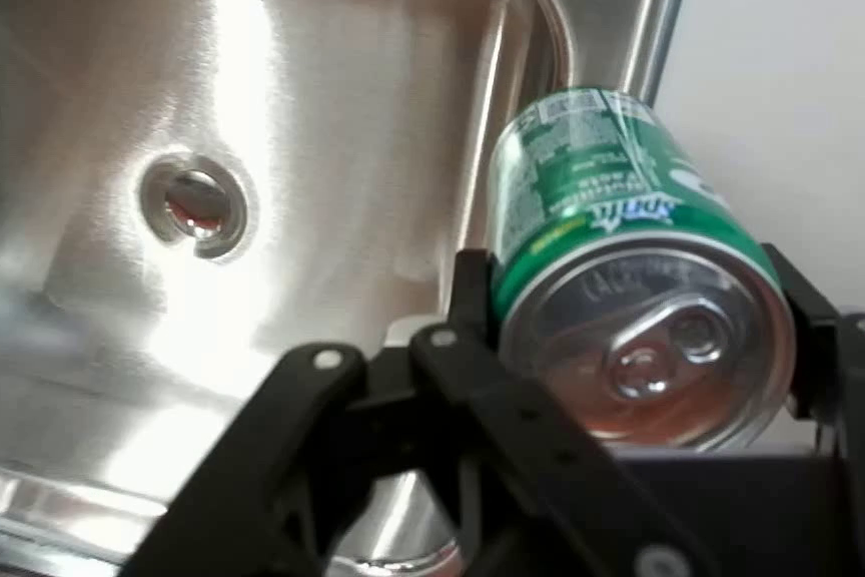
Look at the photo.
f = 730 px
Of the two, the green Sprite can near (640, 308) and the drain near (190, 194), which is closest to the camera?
green Sprite can
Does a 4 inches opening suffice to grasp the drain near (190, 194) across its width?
Yes.
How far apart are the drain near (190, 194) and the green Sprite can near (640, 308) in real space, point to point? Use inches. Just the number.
13.8
